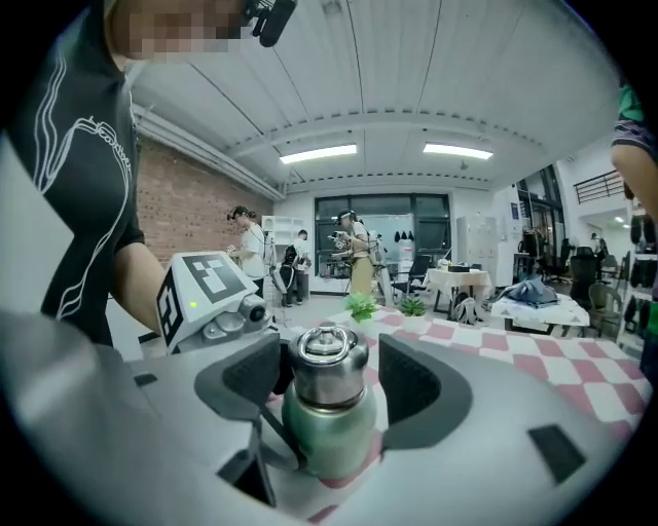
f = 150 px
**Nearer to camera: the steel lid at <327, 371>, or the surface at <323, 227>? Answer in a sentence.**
Of the surface at <323, 227> and the steel lid at <327, 371>, the one nearer the lens is the steel lid at <327, 371>.

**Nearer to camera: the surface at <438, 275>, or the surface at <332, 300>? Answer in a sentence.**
Of the surface at <332, 300> and the surface at <438, 275>, the one nearer the lens is the surface at <438, 275>.

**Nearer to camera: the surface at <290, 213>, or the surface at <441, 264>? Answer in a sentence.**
Of the surface at <441, 264> and the surface at <290, 213>, the one nearer the lens is the surface at <441, 264>.

